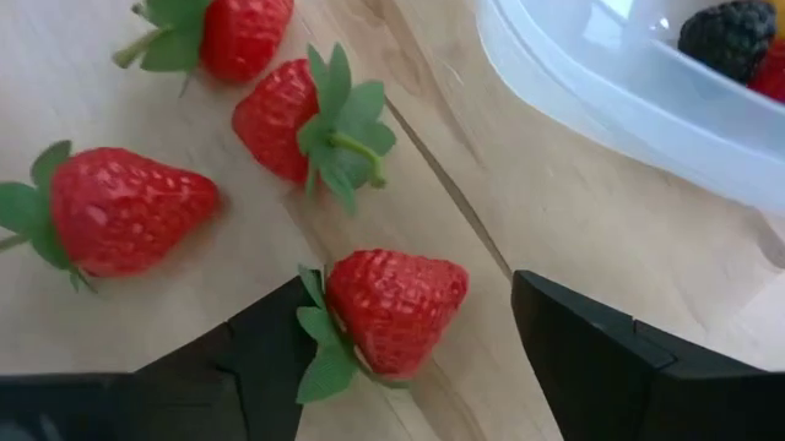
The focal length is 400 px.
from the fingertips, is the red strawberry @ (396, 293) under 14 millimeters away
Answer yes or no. no
